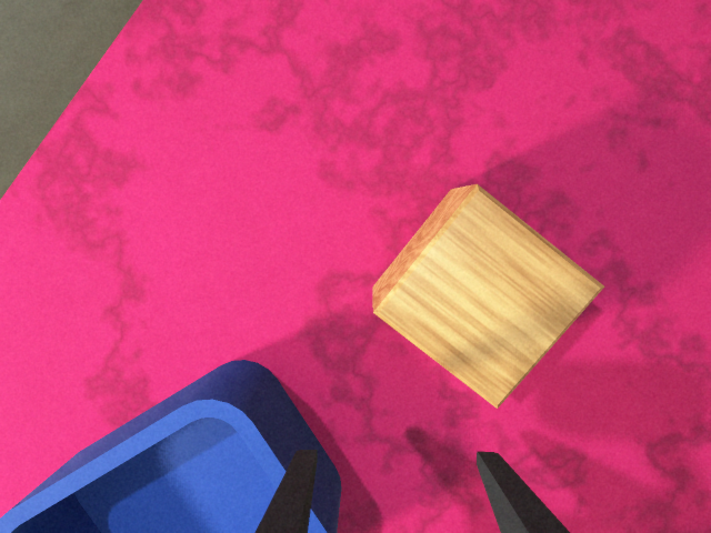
Prompt: Of the cube at column 482, row 292 and the tray at column 187, row 465, which has the smaller depth?
Response: the cube

Prompt: What depth does the camera see the spot at pixel column 666, row 197 at?
Response: 0.178 m

Prompt: Is it the spot at pixel column 478, row 239 or the spot at pixel column 428, row 9 that's closer to the camera?
Response: the spot at pixel column 478, row 239

Prompt: For this image, is the spot at pixel column 644, row 532 less than 0.5 m away from the camera?
Response: yep

